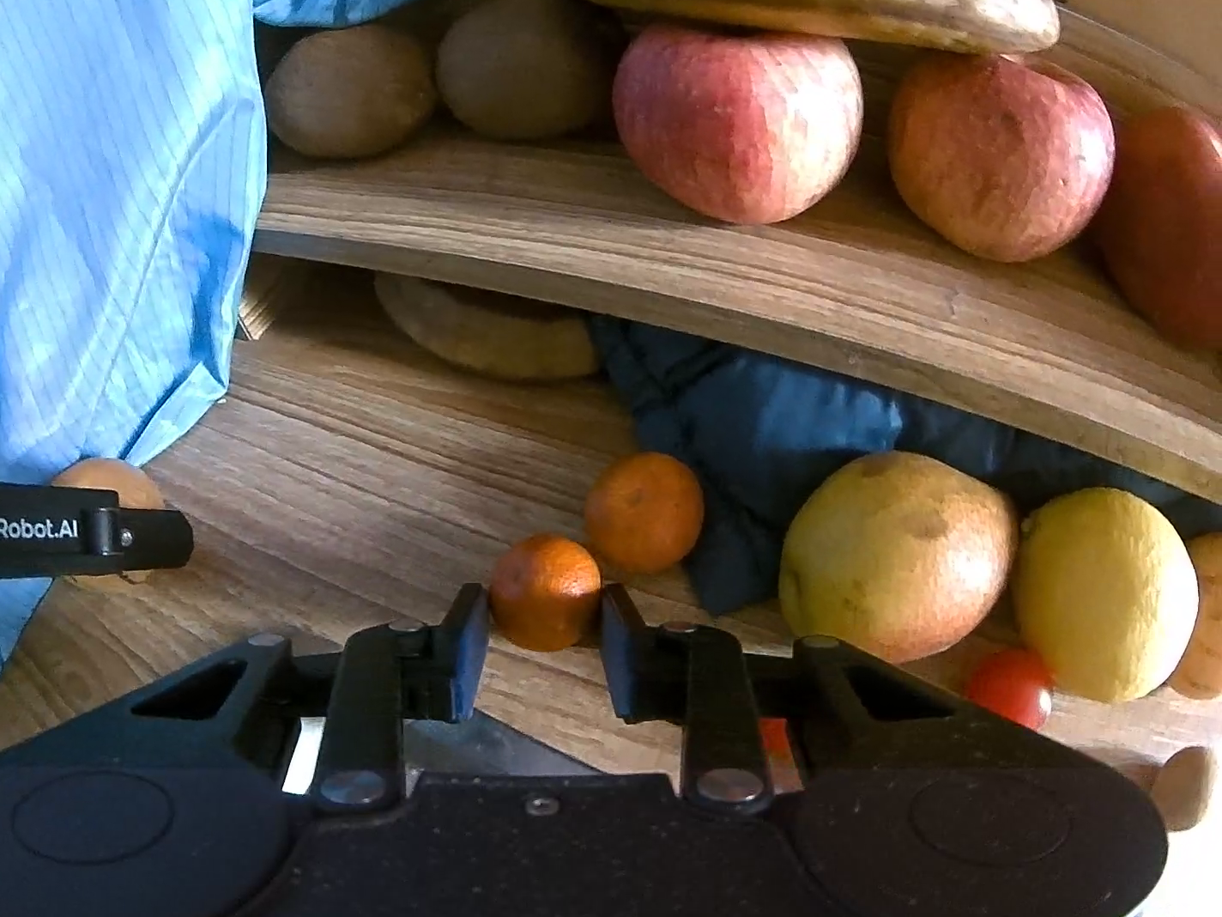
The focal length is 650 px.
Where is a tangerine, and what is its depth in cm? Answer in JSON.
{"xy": [643, 512], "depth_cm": 16.2}
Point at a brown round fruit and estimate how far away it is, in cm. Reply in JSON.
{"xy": [547, 581], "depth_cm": 12.5}
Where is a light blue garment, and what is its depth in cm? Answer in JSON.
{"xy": [56, 108], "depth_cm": 13.4}
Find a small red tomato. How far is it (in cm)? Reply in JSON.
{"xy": [1014, 682], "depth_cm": 12.0}
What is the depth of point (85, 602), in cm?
18.4
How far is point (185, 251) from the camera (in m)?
0.18
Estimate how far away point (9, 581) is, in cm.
16.7
